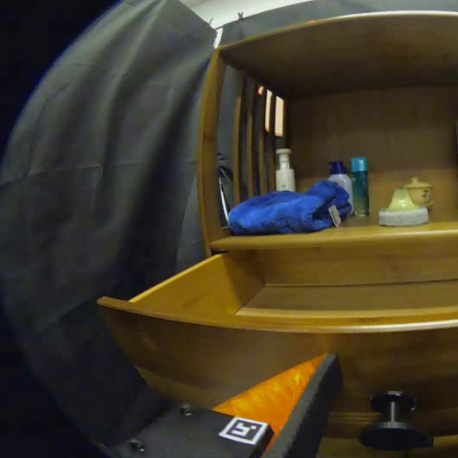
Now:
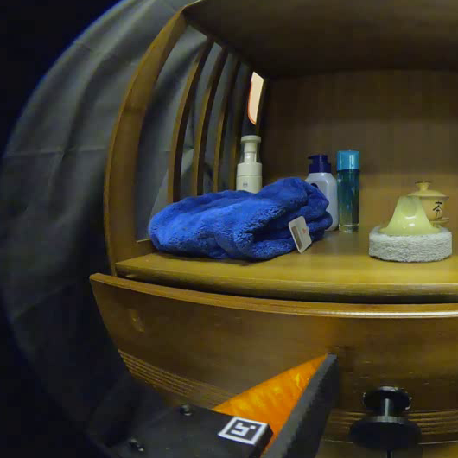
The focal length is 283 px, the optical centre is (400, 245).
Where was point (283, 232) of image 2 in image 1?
[325, 215]
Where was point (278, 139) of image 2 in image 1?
[301, 148]
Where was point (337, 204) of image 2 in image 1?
[353, 196]
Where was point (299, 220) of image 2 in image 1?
[333, 207]
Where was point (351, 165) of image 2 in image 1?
[361, 168]
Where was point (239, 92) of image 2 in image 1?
[268, 112]
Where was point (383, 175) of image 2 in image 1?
[385, 173]
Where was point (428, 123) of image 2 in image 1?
[415, 130]
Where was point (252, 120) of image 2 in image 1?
[279, 134]
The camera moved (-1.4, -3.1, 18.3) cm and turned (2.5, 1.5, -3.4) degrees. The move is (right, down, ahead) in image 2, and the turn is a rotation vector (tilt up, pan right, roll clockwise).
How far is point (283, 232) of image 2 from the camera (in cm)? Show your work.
Same point in image 1: (325, 215)
Lens distortion: too large to triangulate
Depth by eye ≈ 27.2 cm
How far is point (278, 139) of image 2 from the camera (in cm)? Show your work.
Same point in image 1: (301, 148)
Lens distortion: too large to triangulate
Depth by eye ≈ 51.0 cm
